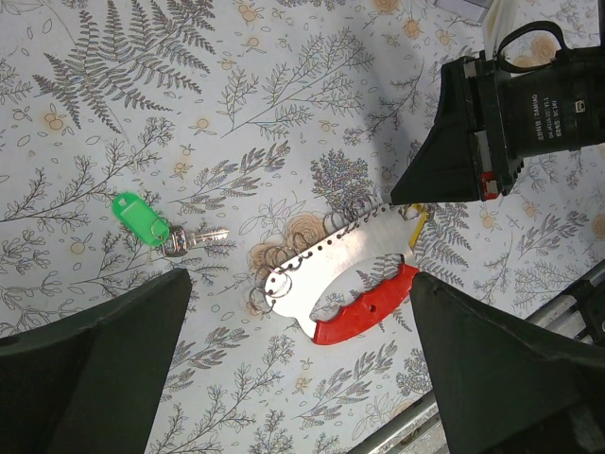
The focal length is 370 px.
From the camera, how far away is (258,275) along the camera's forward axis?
304 mm

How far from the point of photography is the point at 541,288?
38.6cm

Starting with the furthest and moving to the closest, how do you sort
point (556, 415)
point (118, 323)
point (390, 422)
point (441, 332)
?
point (390, 422) > point (441, 332) > point (118, 323) > point (556, 415)

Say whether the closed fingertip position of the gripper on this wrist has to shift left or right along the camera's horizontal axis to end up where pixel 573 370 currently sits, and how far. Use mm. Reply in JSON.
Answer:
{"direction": "right", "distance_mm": 49}

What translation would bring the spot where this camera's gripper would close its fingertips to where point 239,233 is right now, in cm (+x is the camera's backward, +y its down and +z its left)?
(-15.3, -1.8, 5.0)

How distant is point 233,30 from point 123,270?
220mm

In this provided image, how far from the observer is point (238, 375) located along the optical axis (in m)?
0.293

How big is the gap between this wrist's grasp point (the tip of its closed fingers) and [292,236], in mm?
166

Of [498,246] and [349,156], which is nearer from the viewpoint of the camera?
[349,156]

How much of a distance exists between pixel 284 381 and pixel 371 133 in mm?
234

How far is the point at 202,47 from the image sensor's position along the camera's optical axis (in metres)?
0.307

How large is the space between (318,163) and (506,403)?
0.267m

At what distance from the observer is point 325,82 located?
335mm

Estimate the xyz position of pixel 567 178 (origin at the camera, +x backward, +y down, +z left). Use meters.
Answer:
(-0.410, -0.061, -0.297)

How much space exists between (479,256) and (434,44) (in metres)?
0.221

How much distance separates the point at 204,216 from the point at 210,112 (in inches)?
3.43

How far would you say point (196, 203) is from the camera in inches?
11.59

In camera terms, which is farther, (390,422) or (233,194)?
(390,422)

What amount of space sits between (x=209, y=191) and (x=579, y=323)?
1.355ft

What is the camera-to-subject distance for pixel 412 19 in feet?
1.211

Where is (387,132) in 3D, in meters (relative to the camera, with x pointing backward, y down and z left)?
(-0.349, -0.094, -0.078)

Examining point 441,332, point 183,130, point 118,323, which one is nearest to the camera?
point 118,323

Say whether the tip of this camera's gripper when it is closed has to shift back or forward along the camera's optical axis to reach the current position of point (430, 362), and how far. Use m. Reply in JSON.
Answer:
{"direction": "back", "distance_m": 0.020}

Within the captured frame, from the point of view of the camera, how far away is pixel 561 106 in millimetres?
224

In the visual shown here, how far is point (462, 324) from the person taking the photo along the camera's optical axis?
0.338 ft

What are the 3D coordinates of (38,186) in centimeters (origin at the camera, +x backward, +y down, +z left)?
(-26.4, -3.3, 19.4)
